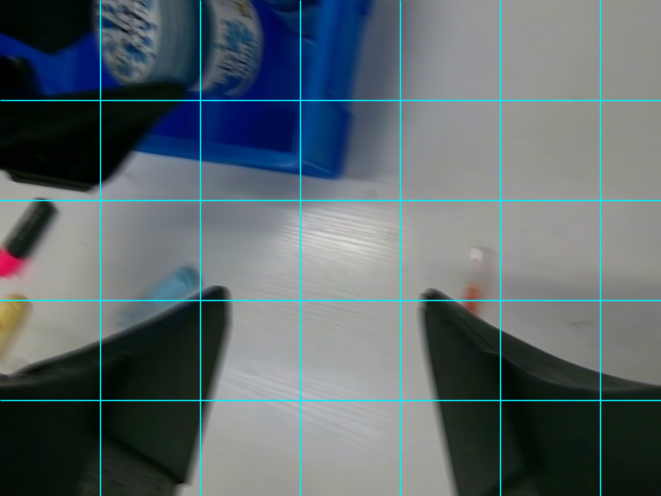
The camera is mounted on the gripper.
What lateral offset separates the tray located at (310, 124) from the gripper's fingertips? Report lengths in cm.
left: 1.4cm
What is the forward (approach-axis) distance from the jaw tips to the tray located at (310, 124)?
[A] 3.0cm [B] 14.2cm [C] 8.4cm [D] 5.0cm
B
